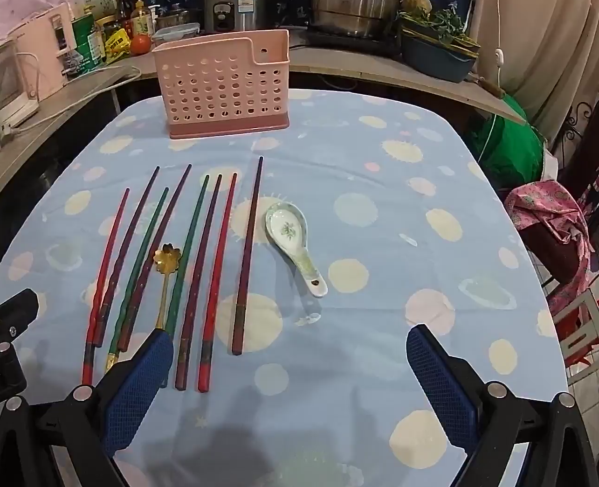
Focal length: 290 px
Which of the spot at (79, 72) and the spot at (232, 35) is at the front, depth-wise?
Answer: the spot at (232, 35)
is the spot at (300, 182) behind the spot at (234, 369) depth-wise
Answer: yep
Compared to the spot at (315, 356), how much farther from the lens is the spot at (401, 223)? A rough figure will do.
Answer: 87 millimeters
How far into the scene is the spot at (241, 130), counting from the camera? A rough figure will do.
Answer: 397 millimeters
how far the spot at (315, 356) from the spot at (401, 223)
A rough figure will do.
Answer: 166 millimeters
